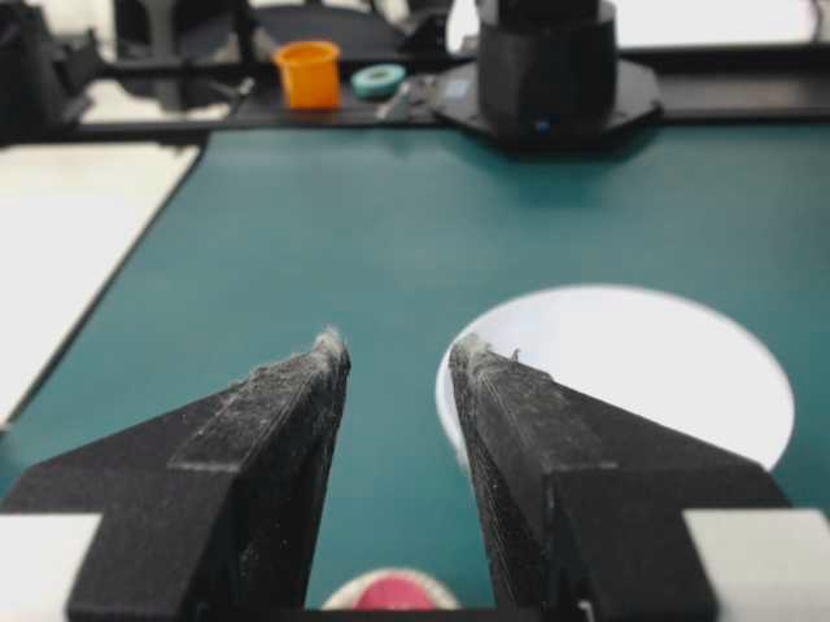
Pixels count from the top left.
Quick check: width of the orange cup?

Around 58 mm

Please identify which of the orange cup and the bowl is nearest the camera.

The bowl

